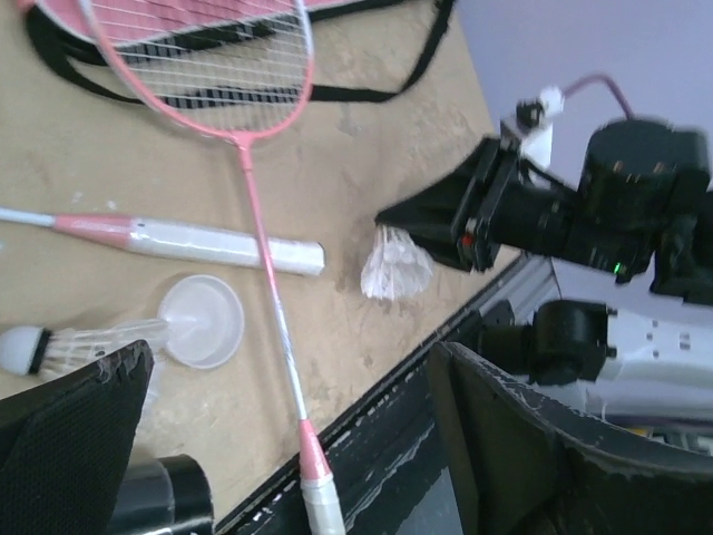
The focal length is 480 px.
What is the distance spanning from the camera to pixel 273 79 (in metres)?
0.407

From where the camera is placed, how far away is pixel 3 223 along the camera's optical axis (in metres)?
0.258

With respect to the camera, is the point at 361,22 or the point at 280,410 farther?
the point at 361,22

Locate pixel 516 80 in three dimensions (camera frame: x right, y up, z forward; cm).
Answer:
(24.7, 28.9, 75.9)

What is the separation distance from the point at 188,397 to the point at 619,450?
0.987 feet

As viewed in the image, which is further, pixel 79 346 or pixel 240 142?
pixel 240 142

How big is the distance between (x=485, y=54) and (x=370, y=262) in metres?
0.497

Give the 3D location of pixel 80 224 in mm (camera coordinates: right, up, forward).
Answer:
(-165, 26, 275)

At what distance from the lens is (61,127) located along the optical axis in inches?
11.40

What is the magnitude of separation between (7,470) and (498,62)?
32.56 inches

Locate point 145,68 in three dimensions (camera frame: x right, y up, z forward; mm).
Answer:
(-146, 137, 321)

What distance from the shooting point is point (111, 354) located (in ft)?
0.392

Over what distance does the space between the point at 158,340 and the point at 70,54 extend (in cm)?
19.1

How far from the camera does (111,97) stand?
0.312m

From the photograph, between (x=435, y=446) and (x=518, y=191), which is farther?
(x=435, y=446)

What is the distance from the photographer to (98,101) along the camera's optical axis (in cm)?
31.0

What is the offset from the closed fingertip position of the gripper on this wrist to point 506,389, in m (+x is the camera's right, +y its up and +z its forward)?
(0.051, -0.001, -0.038)

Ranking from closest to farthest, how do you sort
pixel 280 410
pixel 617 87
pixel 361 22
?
pixel 280 410 → pixel 361 22 → pixel 617 87

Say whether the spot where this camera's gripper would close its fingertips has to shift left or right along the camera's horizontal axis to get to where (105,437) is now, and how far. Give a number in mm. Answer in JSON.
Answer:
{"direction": "left", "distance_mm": 44}

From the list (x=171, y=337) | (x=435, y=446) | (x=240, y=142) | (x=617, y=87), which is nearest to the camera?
(x=171, y=337)

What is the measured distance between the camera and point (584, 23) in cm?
68.6

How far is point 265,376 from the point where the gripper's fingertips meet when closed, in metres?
0.243

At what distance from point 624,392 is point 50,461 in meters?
0.904

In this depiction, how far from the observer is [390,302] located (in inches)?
19.89

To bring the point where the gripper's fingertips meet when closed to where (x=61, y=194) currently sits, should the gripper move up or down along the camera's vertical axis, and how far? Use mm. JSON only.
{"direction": "up", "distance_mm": 72}

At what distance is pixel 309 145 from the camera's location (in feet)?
1.489

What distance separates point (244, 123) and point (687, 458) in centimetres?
38.7
